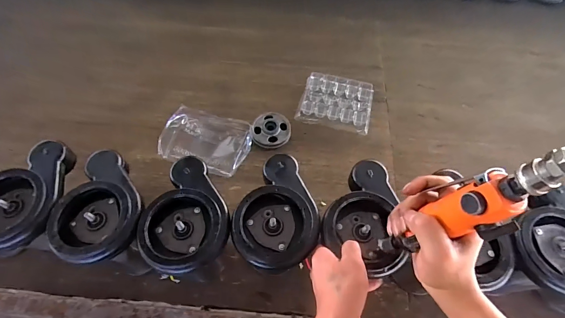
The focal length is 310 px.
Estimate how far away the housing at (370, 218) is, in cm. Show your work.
Edge pixels: (370, 159), (370, 278)
Real size ≈ 17.0 cm
Size in the image = 278 - 159 = 119 px
Distance from the camera = focal length × real size / size in the image = 310 × 17.0 / 119 = 44.3 cm
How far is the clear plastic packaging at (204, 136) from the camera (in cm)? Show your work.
Edge pixels: (163, 129), (249, 152)
Real size ≈ 19.8 cm
Size in the image = √((249 - 163)² + (152 - 129)²) = 89 px
Distance from the camera = focal length × real size / size in the image = 310 × 19.8 / 89 = 69.0 cm
